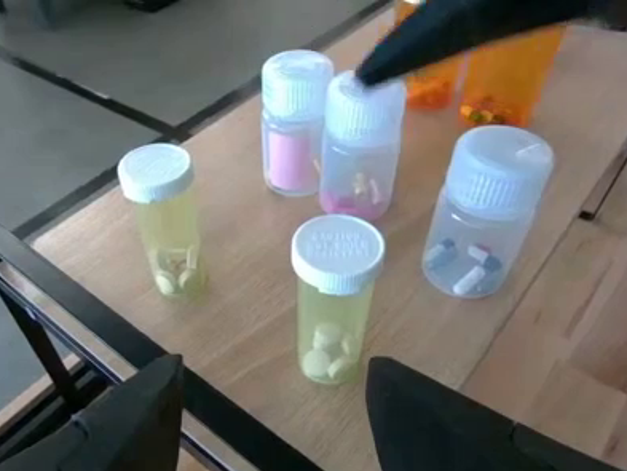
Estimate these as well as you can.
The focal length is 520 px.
Which side of the frame, right or left, would you cut away to lose the yellow-green bottle at (155, 168) while keeping the white cap at (339, 246)?
left
In a mirror-image copy of the picture, is the orange bottle at (509, 64) farther right than the white cap at (339, 246)?
no
Scrolling through this picture from its upper end, which of the orange bottle at (509, 64) or the yellow-green bottle at (155, 168) do you come across first?
the orange bottle
From the camera's view, to catch the orange bottle at (509, 64) before it topples sideways into the yellow-green bottle at (155, 168), put the support on its left or right side?
left
